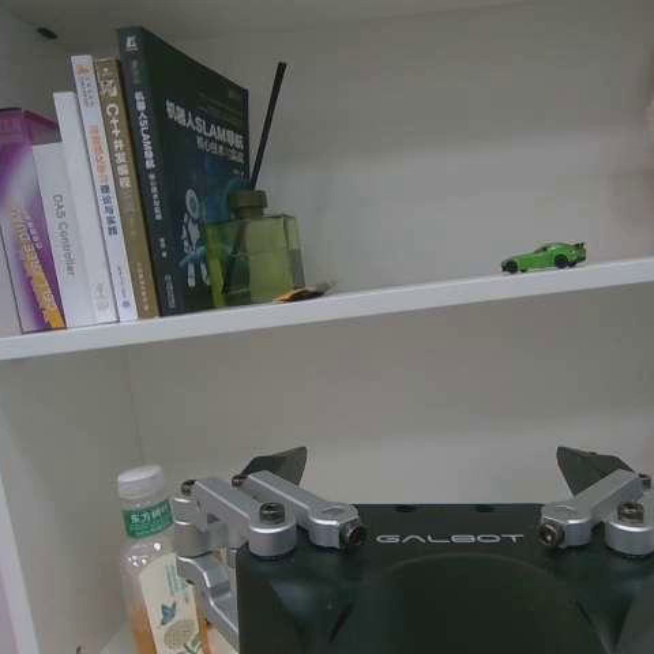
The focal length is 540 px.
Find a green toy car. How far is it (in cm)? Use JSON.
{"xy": [545, 255], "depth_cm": 51.0}
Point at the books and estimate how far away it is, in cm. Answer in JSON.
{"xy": [105, 190], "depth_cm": 48.4}
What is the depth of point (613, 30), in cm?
65.7
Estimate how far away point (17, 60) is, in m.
0.55
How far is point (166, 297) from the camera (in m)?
0.50
